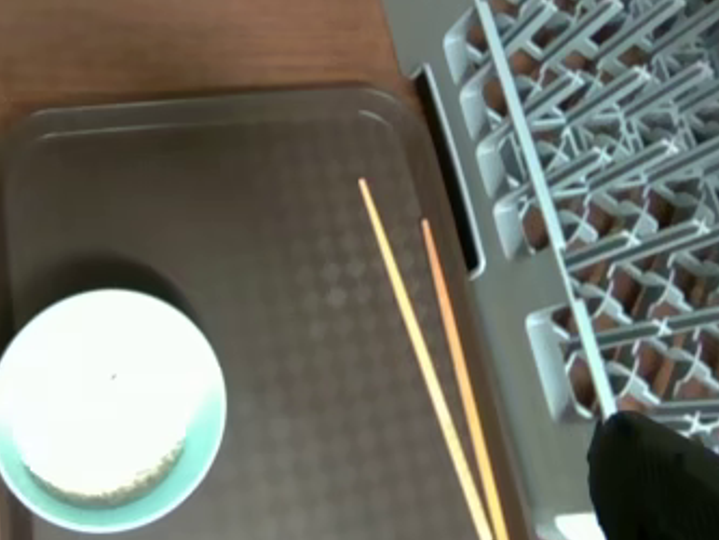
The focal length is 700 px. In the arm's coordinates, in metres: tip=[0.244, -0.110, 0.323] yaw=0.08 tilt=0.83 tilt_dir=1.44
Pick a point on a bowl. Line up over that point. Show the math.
Bowl: at (104, 309)
Where the gripper would land: (121, 457)
Gap right in the picture ≈ -0.016 m
Gap up in the picture ≈ 0.076 m
Picture right, in the arm's axes = (cos(yaw), sin(yaw)) = (cos(0.08), sin(0.08)) = (0.997, 0.080)
Picture up, in the arm's axes = (-sin(yaw), cos(yaw)) = (-0.080, 0.997)
Move = gap right × picture right + gap up × picture up = -0.016 × (0.997, 0.080) + 0.076 × (-0.080, 0.997) = (-0.022, 0.074) m
Goal = tip + move = (0.244, -0.110) + (-0.022, 0.074) = (0.222, -0.036) m
Length of the move = √((-0.022)² + 0.074²) = 0.077 m
Lined up already (within 0.02 m)? 0.077 ≥ 0.02, so no
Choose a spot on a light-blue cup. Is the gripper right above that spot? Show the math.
Light-blue cup: at (137, 513)
Where the gripper would land: (121, 457)
Gap right in the picture ≈ 0.009 m
Gap up in the picture ≈ -0.026 m
Picture right, in the arm's axes = (cos(yaw), sin(yaw)) = (cos(0.08), sin(0.08)) = (0.997, 0.080)
Picture up, in the arm's axes = (-sin(yaw), cos(yaw)) = (-0.080, 0.997)
Move = gap right × picture right + gap up × picture up = 0.009 × (0.997, 0.080) + (-0.026) × (-0.080, 0.997) = (0.011, -0.025) m
Goal = tip + move = (0.244, -0.110) + (0.011, -0.025) = (0.255, -0.135) m
Length of the move = √(0.011² + (-0.025)²) = 0.027 m
Lined up (within 0.02 m)? 0.027 ≥ 0.02, so no
